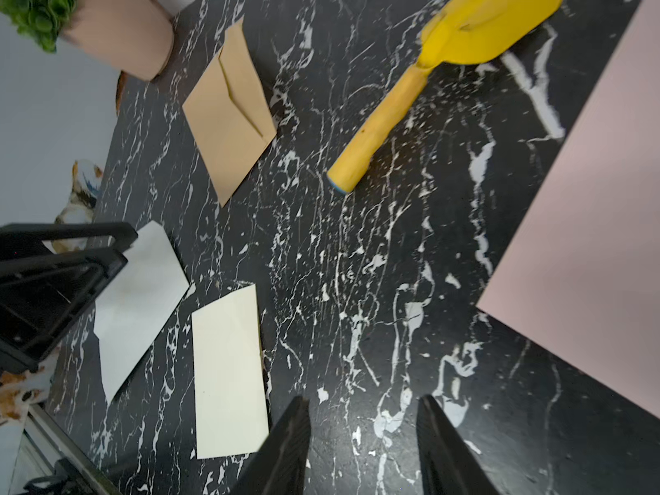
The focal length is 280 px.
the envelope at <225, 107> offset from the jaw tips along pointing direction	13.8 inches
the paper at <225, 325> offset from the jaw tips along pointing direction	6.8 inches
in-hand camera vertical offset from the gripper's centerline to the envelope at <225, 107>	Up by 3.2 inches
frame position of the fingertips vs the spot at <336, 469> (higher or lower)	Higher
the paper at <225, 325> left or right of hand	Left
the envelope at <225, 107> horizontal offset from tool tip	Left by 7.5 inches
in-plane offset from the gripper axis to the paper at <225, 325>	Left by 6.0 inches, down by 4.5 inches
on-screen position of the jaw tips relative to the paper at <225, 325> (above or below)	Below
